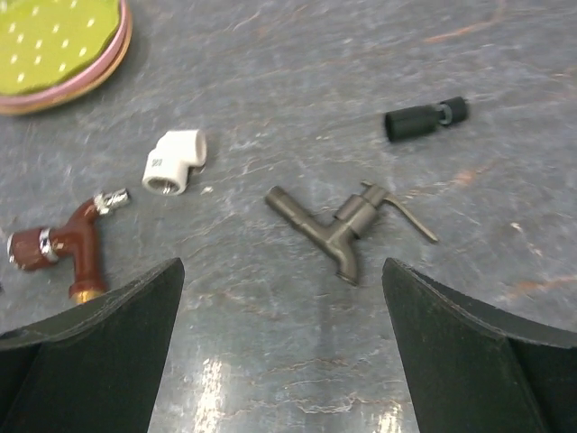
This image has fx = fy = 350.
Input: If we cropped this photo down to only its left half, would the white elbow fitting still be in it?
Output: Yes.
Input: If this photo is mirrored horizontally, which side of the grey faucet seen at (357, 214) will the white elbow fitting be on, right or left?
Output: Right.
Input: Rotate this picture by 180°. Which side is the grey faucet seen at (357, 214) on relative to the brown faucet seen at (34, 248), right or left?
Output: Left.
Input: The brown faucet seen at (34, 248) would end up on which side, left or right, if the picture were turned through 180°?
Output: Right.
